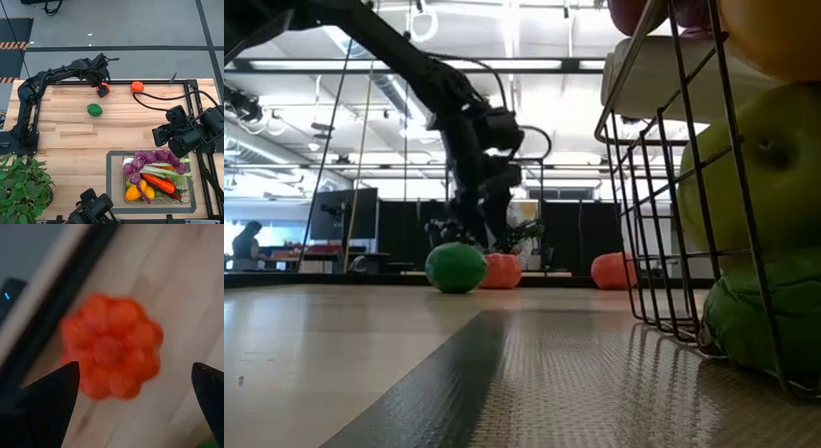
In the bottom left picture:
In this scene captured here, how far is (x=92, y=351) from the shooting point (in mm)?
144

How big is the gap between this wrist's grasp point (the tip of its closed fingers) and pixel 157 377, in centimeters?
7.9

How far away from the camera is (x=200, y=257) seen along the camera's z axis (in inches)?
7.21

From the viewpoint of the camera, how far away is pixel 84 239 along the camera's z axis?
0.17 metres

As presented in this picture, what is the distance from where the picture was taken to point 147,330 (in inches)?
5.56

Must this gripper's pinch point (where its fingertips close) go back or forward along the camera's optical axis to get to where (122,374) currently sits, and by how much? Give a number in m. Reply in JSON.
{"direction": "forward", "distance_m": 0.030}

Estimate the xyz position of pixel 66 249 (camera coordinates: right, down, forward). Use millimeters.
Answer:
(-38, -73, 172)

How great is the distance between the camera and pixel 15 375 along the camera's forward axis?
0.17m

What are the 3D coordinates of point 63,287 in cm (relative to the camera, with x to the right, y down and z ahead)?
(-4.0, -4.0, 17.0)

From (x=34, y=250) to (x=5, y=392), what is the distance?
0.13 meters

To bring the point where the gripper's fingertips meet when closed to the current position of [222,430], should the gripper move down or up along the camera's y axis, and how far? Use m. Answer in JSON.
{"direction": "down", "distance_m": 0.019}

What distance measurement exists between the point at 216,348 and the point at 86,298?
0.13 metres

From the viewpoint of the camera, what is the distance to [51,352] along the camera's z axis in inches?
7.16

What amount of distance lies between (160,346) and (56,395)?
123 mm

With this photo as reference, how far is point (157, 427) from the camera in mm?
180

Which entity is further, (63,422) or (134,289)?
(134,289)

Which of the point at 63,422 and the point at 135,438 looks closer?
the point at 63,422

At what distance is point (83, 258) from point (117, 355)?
88 millimetres

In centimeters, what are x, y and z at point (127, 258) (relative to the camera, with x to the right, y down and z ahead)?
(1.5, -7.1, 18.3)

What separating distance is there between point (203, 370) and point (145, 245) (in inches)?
5.33

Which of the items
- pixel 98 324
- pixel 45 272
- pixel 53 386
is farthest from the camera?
pixel 45 272

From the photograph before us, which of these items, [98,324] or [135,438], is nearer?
[98,324]

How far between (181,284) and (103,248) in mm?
78

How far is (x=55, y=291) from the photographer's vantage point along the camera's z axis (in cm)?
17.0

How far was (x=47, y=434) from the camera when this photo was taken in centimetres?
7.0

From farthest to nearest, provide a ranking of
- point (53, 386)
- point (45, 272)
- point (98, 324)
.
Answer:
point (45, 272) > point (98, 324) > point (53, 386)

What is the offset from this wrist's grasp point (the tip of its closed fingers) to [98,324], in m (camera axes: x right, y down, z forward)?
(-0.024, -0.028, 0.033)
